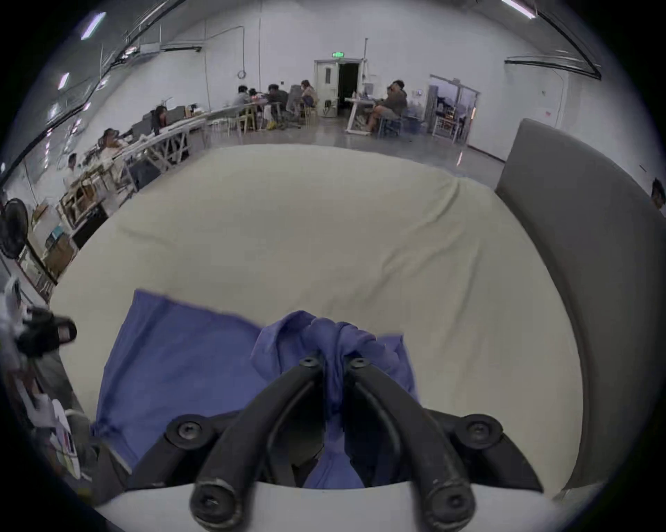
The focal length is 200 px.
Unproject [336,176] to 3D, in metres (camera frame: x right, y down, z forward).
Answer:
(0.016, -0.343, 0.702)

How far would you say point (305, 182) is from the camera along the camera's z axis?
65.4 centimetres

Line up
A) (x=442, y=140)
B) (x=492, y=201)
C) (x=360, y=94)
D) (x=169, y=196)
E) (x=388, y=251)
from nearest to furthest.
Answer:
1. (x=388, y=251)
2. (x=169, y=196)
3. (x=492, y=201)
4. (x=360, y=94)
5. (x=442, y=140)

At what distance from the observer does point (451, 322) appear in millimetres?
316

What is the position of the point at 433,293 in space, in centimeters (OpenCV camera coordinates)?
(20.1, 5.4, 36.0)

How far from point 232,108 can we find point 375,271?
103.40 inches

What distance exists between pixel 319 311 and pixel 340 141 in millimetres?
3530

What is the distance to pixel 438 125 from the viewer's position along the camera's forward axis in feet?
15.61

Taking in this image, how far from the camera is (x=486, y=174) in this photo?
296.2 centimetres

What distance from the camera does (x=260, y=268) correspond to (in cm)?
38.5

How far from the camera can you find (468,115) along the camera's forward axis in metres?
4.12

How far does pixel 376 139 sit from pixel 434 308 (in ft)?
13.36

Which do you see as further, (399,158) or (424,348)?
(399,158)

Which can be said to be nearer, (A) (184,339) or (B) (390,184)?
(A) (184,339)

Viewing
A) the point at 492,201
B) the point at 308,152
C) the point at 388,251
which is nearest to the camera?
the point at 388,251

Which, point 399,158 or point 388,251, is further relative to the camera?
point 399,158

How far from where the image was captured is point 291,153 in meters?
0.90

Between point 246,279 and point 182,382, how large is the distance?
0.23 meters

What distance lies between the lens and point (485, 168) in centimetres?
329.4

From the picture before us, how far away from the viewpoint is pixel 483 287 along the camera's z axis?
37.3 cm

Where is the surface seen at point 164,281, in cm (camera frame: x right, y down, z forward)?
(-38.6, 3.5, 34.3)

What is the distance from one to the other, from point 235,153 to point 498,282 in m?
1.36

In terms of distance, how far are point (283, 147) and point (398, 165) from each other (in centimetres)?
66.6
